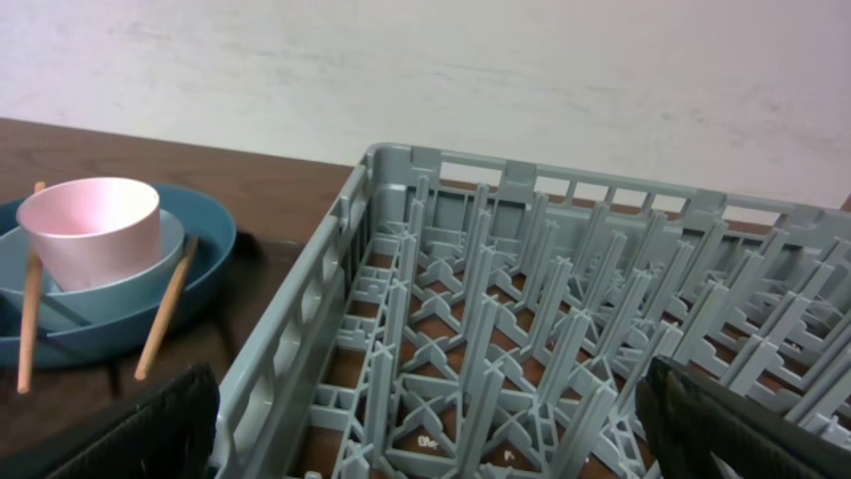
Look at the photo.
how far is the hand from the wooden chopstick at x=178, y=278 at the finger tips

roughly 24.7 cm

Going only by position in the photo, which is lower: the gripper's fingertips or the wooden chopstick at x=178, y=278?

The gripper's fingertips are lower in the photo.

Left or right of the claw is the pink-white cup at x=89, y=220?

The answer is left.

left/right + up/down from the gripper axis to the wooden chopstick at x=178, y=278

It's 16.1 cm left and 7.1 cm down in the gripper's frame.

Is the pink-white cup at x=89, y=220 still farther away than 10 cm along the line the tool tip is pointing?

yes

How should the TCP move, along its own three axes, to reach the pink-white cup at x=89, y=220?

In gripper coordinates, the offset from the fingertips to the pink-white cup at x=89, y=220 is 23.2 cm left, 4.1 cm down and 20.2 cm forward.

